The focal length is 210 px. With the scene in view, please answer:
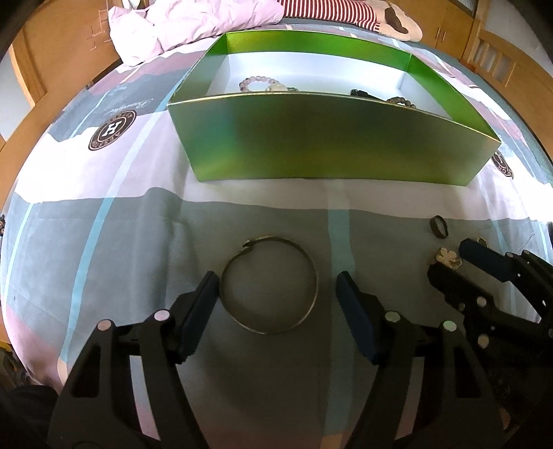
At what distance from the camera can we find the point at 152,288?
0.369ft

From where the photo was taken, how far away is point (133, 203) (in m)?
0.148

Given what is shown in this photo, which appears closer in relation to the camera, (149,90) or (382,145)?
(382,145)

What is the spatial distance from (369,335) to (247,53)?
31.5 centimetres

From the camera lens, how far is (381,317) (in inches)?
2.83

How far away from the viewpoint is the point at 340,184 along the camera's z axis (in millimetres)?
157

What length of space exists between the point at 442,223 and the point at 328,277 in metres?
0.117

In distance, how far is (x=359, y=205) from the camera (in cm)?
14.8

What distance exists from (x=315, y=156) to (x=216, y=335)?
12.9cm

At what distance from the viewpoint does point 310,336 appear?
0.106 meters

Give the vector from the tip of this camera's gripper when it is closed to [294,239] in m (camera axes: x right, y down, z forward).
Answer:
(0.012, -0.022, 0.005)

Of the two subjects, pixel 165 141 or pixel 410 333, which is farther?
pixel 165 141

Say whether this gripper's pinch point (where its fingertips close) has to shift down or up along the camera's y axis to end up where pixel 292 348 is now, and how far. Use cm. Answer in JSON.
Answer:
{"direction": "down", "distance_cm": 3.7}

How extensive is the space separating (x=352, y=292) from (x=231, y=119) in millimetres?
111

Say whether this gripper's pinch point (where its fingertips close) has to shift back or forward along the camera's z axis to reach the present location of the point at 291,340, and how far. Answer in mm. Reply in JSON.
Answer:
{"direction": "back", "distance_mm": 25}

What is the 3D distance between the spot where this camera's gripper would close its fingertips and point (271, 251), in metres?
0.015

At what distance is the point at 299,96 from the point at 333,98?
18 mm

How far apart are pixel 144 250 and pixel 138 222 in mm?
26

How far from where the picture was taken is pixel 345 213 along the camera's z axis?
145mm

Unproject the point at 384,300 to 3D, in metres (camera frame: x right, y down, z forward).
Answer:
(0.068, 0.051, 0.115)

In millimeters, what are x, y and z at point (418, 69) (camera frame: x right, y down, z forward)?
(204, -215, 195)

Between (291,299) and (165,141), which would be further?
(165,141)

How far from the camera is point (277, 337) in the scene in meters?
0.106

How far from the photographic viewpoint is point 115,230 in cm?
13.6

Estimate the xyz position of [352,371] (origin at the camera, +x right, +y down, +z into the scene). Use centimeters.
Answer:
(4.4, 8.8, 9.5)

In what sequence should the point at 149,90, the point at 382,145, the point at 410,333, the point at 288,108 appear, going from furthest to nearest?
the point at 149,90 > the point at 382,145 > the point at 288,108 > the point at 410,333

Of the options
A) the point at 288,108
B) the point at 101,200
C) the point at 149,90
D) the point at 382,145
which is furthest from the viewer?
the point at 149,90
